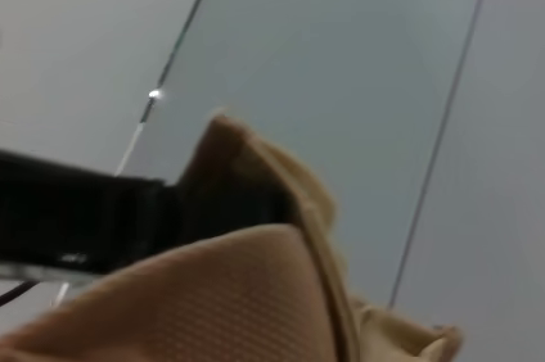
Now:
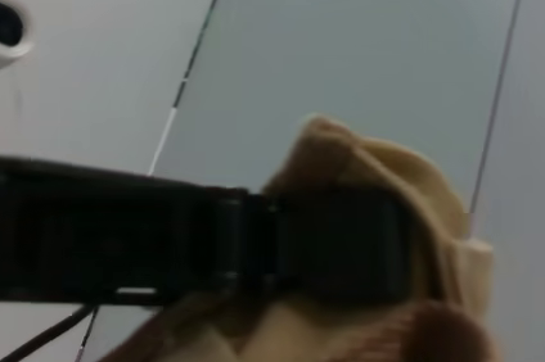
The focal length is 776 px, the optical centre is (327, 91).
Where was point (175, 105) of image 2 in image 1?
[142, 120]
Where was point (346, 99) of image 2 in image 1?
[306, 123]
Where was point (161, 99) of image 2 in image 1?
[129, 113]
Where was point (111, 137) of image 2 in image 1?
[77, 146]
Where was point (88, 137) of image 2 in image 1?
[54, 145]
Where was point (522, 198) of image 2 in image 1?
[460, 225]
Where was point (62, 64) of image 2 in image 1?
[35, 73]
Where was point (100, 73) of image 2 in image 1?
[72, 84]
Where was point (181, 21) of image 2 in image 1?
[155, 38]
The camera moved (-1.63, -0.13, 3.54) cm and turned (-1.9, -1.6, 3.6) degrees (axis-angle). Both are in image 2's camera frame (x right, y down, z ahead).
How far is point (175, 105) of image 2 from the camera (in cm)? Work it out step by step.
Match in image 1: (142, 120)
Lens distortion: small
Without the rotation = (142, 120) rotated by (1.9, 1.6, -3.6) degrees = (166, 105)
Shift in x = 166 - 175 = -9 px, too small to triangulate
Depth ≈ 91.6 cm
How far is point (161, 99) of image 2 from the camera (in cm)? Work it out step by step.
Match in image 1: (129, 113)
Lens distortion: small
Without the rotation = (129, 113) rotated by (1.9, 1.6, -3.6) degrees = (153, 99)
Shift in x = 153 - 161 = -8 px, too small to triangulate
Depth ≈ 89.9 cm
